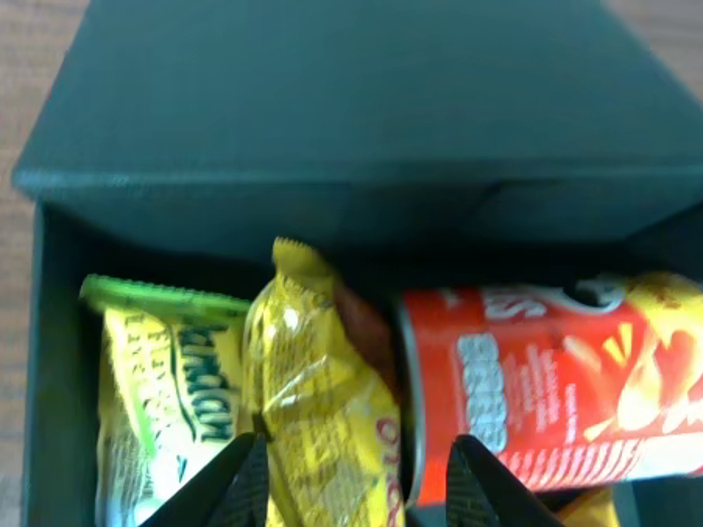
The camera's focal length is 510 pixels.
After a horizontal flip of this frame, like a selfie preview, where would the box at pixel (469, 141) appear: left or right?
Left
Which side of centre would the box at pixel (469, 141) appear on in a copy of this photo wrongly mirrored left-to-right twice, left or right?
Right
